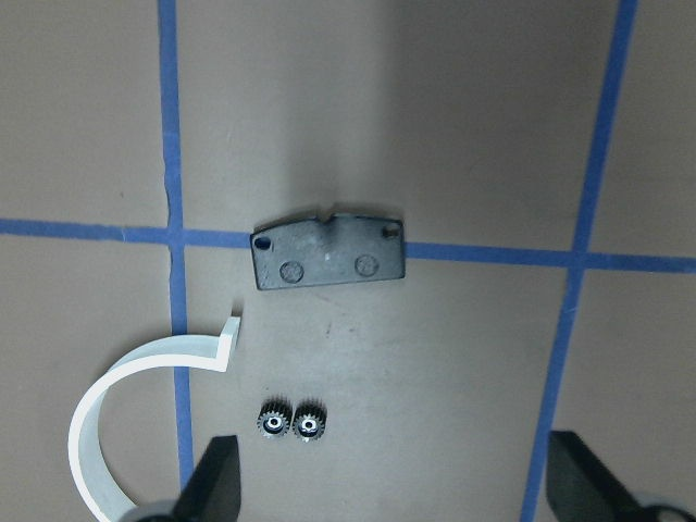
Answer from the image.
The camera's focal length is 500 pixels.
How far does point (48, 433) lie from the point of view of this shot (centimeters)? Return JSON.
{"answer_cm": 35}
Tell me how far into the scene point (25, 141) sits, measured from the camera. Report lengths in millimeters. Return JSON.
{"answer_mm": 288}
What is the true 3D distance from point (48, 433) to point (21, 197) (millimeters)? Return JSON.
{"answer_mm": 164}
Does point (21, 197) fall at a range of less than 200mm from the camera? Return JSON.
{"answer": false}
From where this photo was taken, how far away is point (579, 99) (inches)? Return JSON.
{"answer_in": 11}
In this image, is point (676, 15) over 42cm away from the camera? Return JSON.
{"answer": false}
